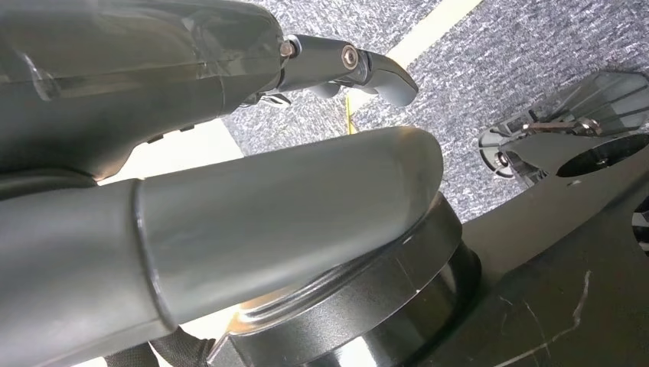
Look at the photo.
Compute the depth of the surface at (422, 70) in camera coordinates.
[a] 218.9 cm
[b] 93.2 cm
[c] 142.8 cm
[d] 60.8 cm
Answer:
[d]
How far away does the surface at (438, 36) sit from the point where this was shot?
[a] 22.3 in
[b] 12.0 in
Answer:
[a]
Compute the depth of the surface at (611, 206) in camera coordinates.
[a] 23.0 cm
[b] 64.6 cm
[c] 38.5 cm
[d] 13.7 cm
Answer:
[d]
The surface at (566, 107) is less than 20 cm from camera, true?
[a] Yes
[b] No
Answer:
[b]
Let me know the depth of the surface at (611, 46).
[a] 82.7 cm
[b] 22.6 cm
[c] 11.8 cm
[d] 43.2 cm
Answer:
[d]
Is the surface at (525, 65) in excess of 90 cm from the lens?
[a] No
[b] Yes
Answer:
[a]
